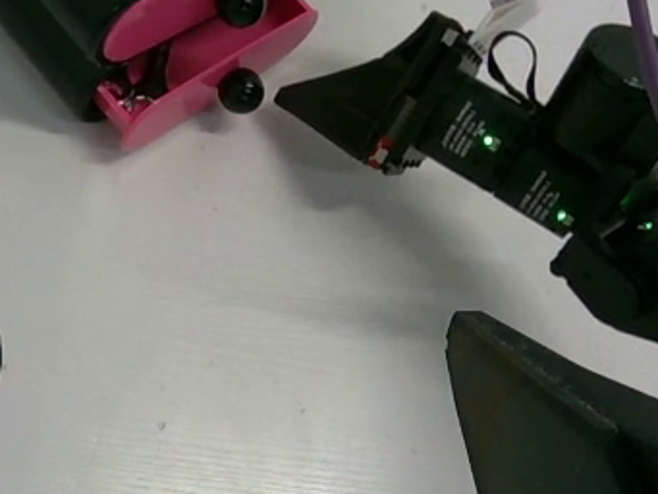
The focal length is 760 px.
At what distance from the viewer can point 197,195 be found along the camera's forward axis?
47.1 centimetres

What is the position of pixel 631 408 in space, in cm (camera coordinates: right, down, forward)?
(3.7, 2.0, 9.8)

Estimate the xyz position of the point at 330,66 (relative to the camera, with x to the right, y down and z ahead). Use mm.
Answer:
(0, -134, 564)

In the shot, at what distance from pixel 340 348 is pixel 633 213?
0.594 ft

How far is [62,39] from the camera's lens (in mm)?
422

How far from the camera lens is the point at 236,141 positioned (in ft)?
1.637

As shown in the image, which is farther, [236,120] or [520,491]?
[236,120]

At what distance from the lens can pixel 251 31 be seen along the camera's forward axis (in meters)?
0.485

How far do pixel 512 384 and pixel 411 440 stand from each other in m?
0.356

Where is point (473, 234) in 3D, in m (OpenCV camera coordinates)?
(0.101, -0.009, 0.546)

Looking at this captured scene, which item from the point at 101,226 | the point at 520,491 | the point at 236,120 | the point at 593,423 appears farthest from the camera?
the point at 236,120

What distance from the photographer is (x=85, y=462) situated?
1.250 ft

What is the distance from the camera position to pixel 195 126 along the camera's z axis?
1.612 feet

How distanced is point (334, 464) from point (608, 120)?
0.780 ft

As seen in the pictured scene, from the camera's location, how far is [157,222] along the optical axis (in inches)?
17.80

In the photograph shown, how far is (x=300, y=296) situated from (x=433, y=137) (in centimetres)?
12.5

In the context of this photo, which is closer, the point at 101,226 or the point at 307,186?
the point at 101,226

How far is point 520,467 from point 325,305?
1.183ft

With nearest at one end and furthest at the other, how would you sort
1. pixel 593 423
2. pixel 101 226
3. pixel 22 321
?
pixel 593 423, pixel 22 321, pixel 101 226

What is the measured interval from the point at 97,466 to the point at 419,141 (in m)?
0.259

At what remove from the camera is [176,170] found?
1.549ft

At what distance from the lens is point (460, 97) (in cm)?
44.3

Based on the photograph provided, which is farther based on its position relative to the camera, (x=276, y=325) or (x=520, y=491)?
(x=276, y=325)
